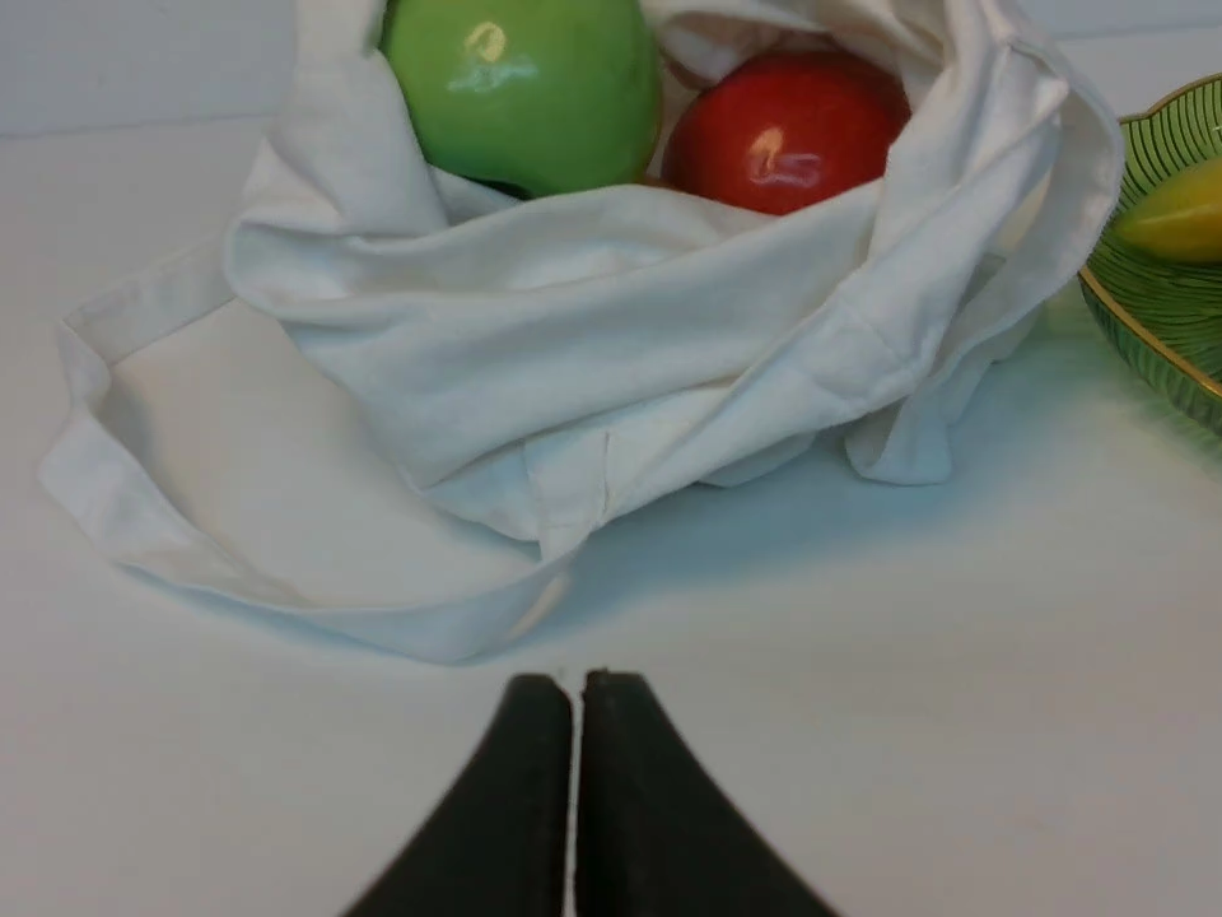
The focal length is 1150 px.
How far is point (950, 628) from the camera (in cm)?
29.4
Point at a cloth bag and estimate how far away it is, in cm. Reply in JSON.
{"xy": [600, 348], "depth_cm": 27.3}
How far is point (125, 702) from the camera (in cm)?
29.6
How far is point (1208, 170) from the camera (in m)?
0.390
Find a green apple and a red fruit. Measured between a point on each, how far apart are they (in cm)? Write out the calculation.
Green apple: at (526, 74), depth ≈ 27.1 cm
Red fruit: at (786, 135), depth ≈ 28.3 cm
Difference across the image ≈ 6.4 cm
Depth difference = 28.3 - 27.1 = 1.2 cm
Total distance = √(difference across the image² + depth difference²) = √(6.4² + 1.2²) = 6.5 cm
